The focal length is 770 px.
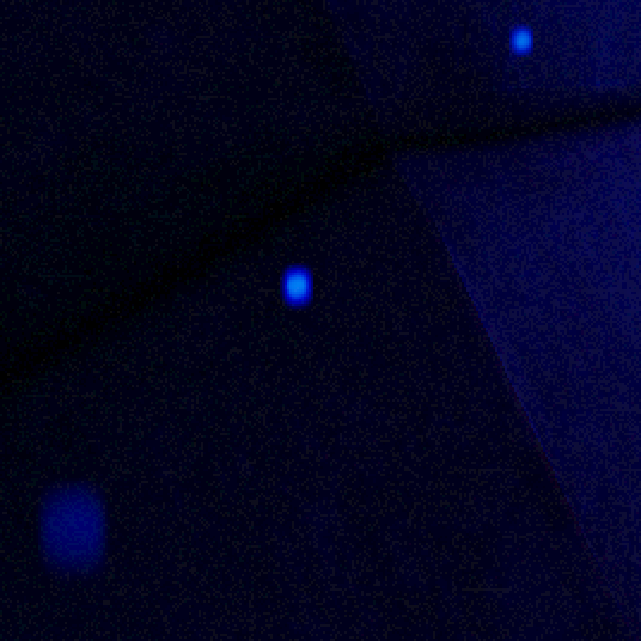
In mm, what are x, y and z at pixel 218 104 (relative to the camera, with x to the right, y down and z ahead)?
(-137, -298, 1033)

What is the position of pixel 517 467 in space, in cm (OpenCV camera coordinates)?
(28, 19, 110)

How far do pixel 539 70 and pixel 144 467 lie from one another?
42.6 inches

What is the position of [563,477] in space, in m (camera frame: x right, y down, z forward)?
(0.34, 0.21, 1.09)

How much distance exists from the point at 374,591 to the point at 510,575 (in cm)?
25

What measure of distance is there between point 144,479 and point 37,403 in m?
0.34

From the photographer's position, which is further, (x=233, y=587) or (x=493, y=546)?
(x=233, y=587)

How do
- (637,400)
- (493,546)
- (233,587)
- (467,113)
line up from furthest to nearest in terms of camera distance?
(233,587), (637,400), (467,113), (493,546)

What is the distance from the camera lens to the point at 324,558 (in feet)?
4.50

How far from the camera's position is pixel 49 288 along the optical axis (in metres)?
1.46

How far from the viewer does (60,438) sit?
1.74 meters

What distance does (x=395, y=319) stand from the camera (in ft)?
3.81

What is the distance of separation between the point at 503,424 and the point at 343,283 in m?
0.32

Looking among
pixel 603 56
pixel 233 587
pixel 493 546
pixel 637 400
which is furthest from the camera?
pixel 603 56

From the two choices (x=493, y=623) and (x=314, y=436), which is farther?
(x=314, y=436)

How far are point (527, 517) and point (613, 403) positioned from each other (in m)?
0.30

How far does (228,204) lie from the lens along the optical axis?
1.22 m

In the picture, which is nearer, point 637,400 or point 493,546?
point 493,546

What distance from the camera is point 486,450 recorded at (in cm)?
113

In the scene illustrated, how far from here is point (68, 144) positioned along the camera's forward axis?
1134 millimetres

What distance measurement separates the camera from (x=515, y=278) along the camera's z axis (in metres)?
1.20

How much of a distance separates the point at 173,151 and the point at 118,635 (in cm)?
107

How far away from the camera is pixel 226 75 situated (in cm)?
99
